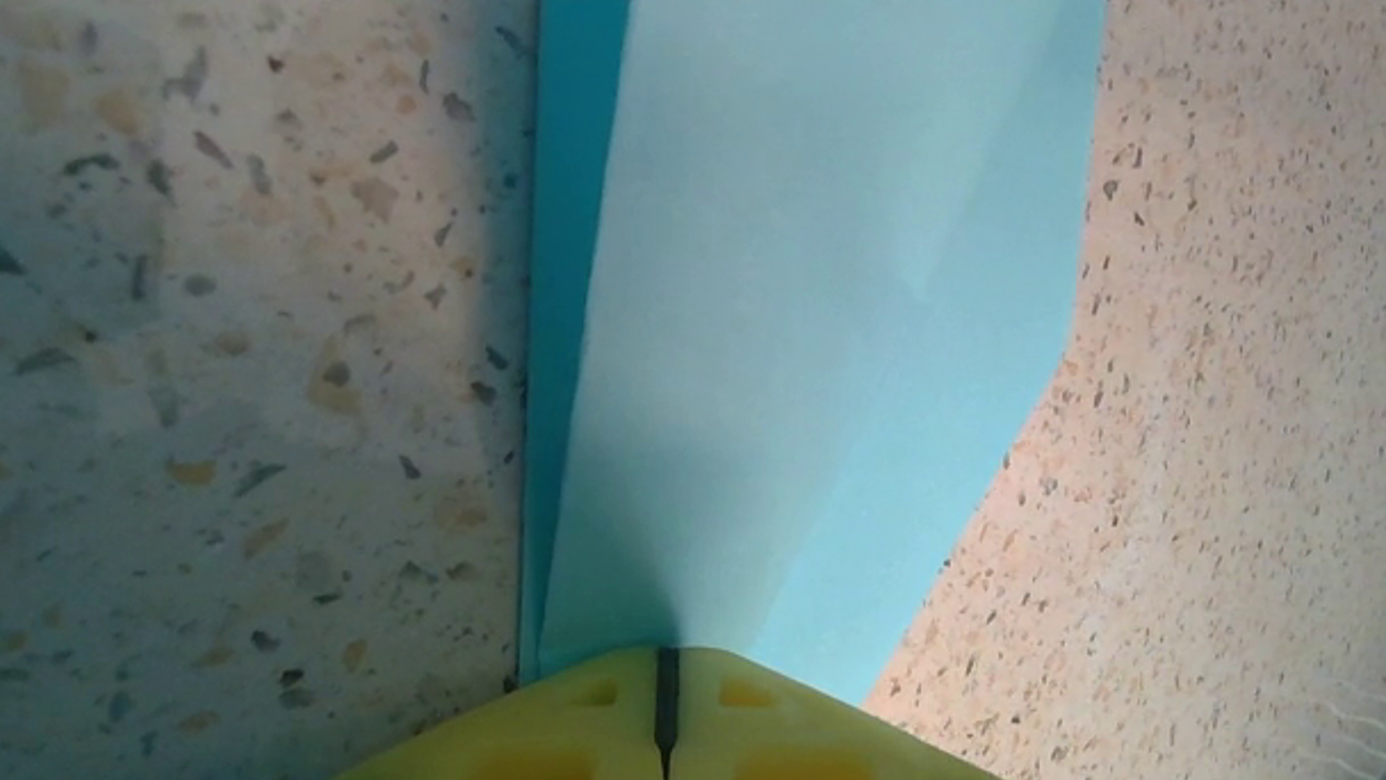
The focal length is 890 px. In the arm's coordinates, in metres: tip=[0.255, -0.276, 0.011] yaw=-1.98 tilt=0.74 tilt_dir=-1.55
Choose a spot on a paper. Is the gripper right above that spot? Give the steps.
Paper: pixel (830, 272)
Where the gripper would land: (650, 682)
Error right in the picture ≈ 0.024 m
Error up in the picture ≈ 0.043 m
Picture right, in the arm's axes = (cos(yaw), sin(yaw)) = (cos(-1.98), sin(-1.98)) = (-0.398, -0.917)
Picture up, in the arm's axes = (-sin(yaw), cos(yaw)) = (0.917, -0.398)
Move = error right · picture right + error up · picture up = 0.024 · (-0.398, -0.917) + 0.043 · (0.917, -0.398) = (0.030, -0.039) m
Goal = tip + move = (0.255, -0.276) + (0.030, -0.039) = (0.285, -0.315) m
Distance to move = √(0.030² + (-0.039)²) = 0.049 m
Lined up (within 0.02 m)? 0.049 ≥ 0.02, so no
